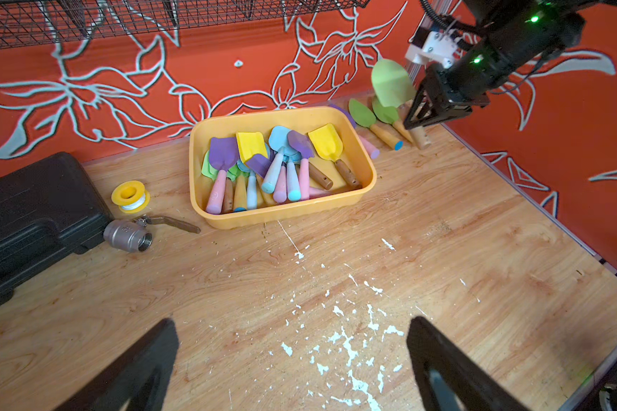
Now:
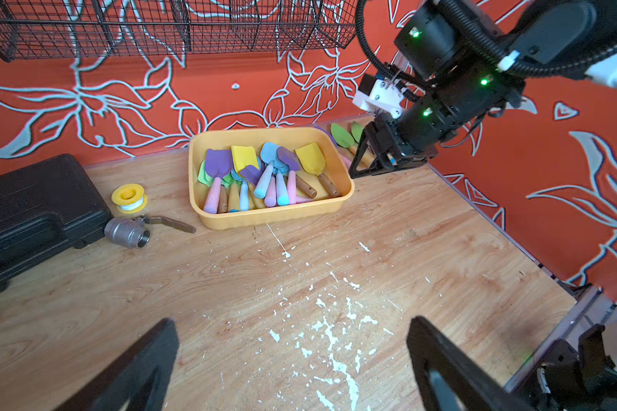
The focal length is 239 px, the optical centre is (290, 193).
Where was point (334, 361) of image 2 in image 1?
[354, 379]
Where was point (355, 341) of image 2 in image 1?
[378, 356]
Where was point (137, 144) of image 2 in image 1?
[138, 136]
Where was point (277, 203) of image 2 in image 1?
[288, 198]
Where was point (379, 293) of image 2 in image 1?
[405, 299]
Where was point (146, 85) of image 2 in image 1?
[139, 69]
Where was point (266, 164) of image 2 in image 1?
[275, 151]
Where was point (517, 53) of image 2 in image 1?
moved
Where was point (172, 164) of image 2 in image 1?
[174, 155]
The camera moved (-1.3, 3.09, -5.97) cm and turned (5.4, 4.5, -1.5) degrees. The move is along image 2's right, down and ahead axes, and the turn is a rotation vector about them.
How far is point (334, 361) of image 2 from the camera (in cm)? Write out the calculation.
Match in image 1: (354, 379)
Lens distortion: small, but non-square pixels can throw off triangulation
Depth by eye: about 38.4 cm
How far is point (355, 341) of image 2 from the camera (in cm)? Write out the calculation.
Match in image 1: (378, 356)
Lens distortion: small, but non-square pixels can throw off triangulation
Depth by eye: about 40.6 cm
